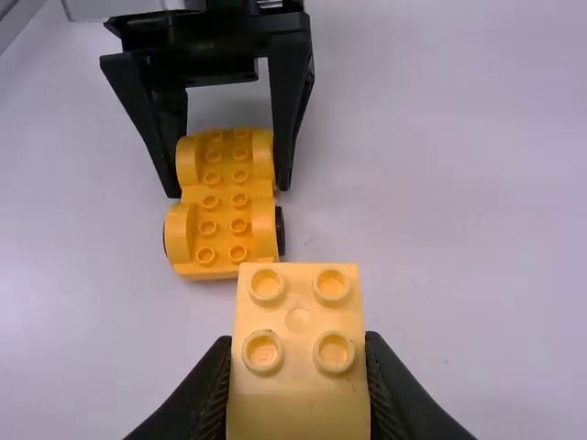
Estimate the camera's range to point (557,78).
About 0.261 m.
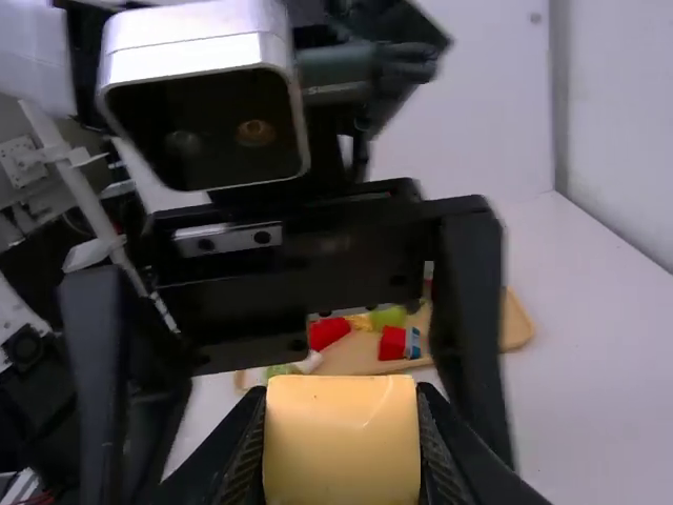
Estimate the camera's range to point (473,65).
About 0.701 m.
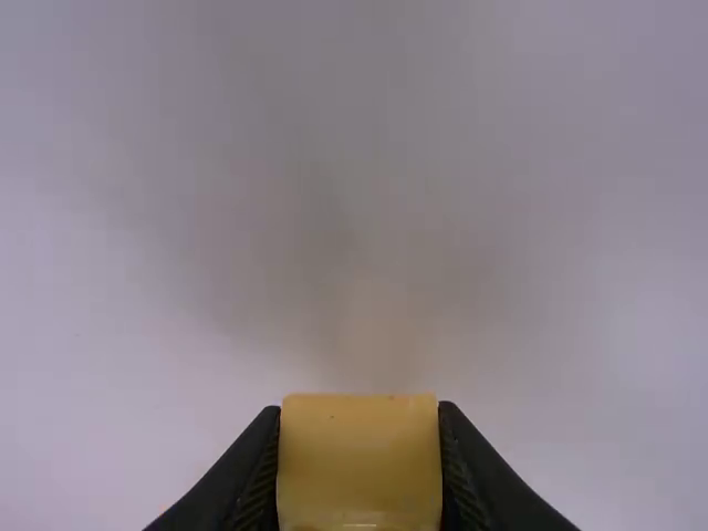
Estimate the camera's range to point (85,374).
About 0.147 m.
